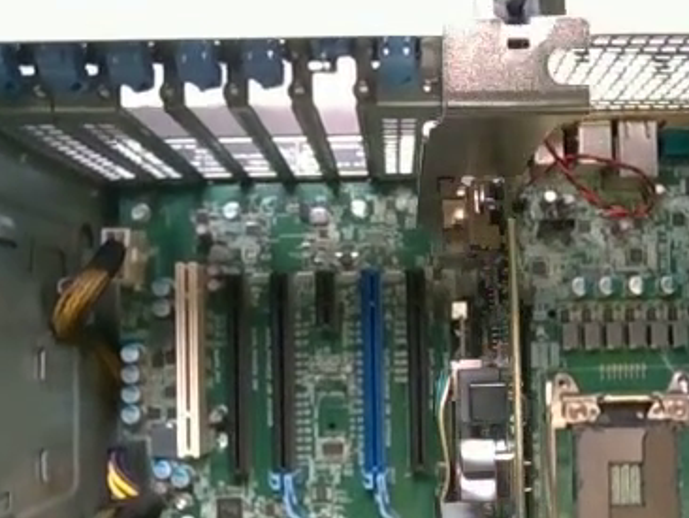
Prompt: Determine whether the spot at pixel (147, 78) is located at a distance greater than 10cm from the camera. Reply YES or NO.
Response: YES

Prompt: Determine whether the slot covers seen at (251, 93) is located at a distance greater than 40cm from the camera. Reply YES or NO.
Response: NO

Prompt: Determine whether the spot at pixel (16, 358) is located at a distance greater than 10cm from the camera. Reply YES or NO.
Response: YES

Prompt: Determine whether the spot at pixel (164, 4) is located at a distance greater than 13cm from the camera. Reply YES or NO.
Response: YES

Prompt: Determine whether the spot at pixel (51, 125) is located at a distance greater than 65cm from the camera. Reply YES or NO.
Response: NO

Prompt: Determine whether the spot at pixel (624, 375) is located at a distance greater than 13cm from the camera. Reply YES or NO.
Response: YES

